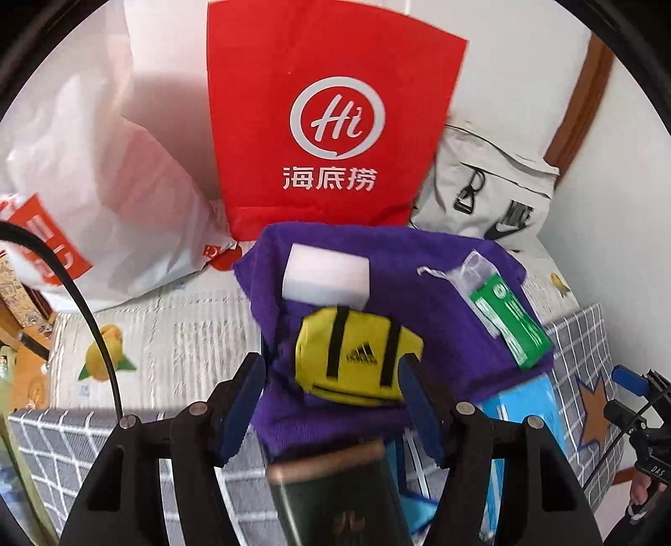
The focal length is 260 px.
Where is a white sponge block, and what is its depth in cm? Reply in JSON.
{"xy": [327, 277], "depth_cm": 24.0}
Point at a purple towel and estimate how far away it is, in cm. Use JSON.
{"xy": [420, 303], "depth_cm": 28.4}
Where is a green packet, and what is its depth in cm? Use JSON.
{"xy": [510, 324], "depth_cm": 26.6}
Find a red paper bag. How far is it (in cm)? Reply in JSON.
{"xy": [331, 126], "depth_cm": 19.7}
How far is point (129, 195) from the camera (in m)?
0.139
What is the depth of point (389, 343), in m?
0.215
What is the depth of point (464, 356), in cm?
24.8
